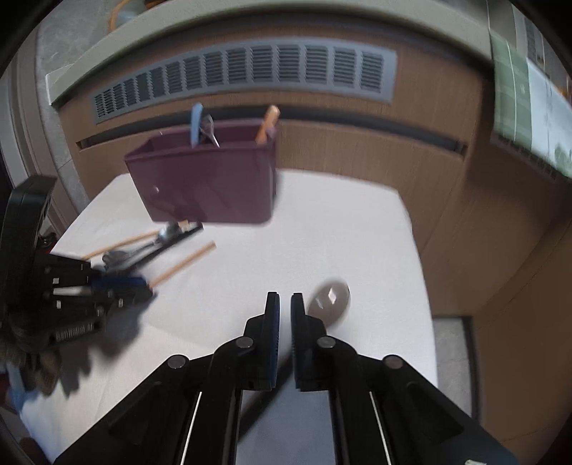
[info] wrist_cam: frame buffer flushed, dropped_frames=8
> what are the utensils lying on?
a white tabletop
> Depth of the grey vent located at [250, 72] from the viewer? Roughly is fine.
242 mm
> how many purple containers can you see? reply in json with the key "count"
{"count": 1}
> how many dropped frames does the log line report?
8 dropped frames
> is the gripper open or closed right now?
it looks open, with a gap between the two fingers.
